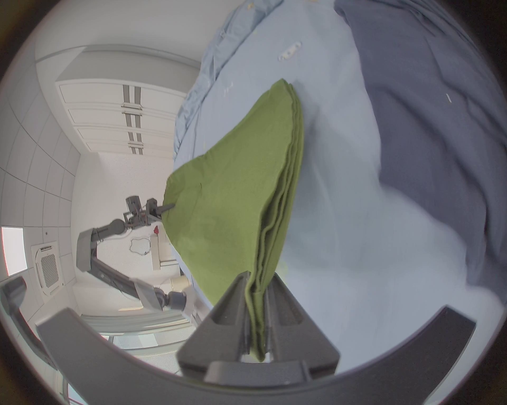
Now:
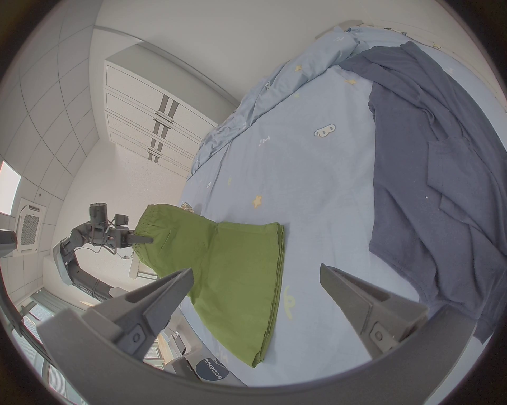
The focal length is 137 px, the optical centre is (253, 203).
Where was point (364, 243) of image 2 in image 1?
[370, 171]
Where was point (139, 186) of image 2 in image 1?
[133, 183]
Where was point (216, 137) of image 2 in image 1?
[186, 106]
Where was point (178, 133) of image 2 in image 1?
[151, 117]
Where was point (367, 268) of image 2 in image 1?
[382, 210]
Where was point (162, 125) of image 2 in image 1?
[132, 115]
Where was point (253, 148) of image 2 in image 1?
[220, 101]
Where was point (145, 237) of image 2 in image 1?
moved
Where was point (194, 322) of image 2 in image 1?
[206, 299]
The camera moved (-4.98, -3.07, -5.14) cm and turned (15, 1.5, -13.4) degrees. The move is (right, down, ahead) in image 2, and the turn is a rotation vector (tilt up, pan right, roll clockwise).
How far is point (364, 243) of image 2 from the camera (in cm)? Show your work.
Same point in image 1: (370, 171)
Lens distortion: too large to triangulate
Depth ≈ 14.6 cm
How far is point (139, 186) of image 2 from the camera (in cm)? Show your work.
Same point in image 1: (133, 183)
Lens distortion: too large to triangulate
Depth ≈ 224.6 cm
